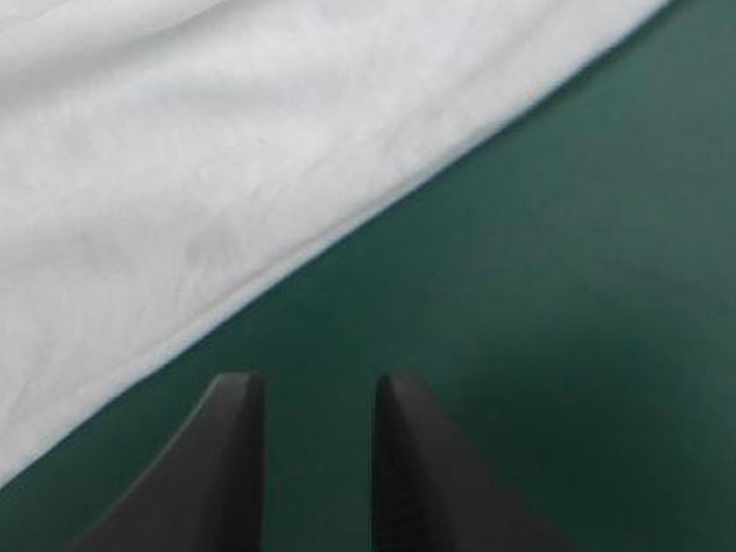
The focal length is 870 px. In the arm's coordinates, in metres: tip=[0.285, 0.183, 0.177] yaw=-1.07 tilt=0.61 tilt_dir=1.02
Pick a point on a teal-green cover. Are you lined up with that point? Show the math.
Teal-green cover: at (627, 268)
Where the gripper would land if it went straight down: (440, 404)
Offset right in the image: about 0.044 m
Offset up in the image: about 0.032 m
Image right, in the arm's axes = (cos(yaw), sin(yaw)) = (cos(-1.07), sin(-1.07)) = (0.480, -0.877)
Image up, in the arm's axes = (-sin(yaw), cos(yaw)) = (0.877, 0.480)
Move = offset right * image right + offset up * image up = 0.044 * (0.480, -0.877) + 0.032 * (0.877, 0.480) = (0.049, -0.023) m
Goal = tip + move = (0.285, 0.183) + (0.049, -0.023) = (0.334, 0.160) m
Length of the move = sqrt(0.049^2 + (-0.023)^2) = 0.054 m
Lined up (within 0.02 m)? 0.054 >= 0.02, so no
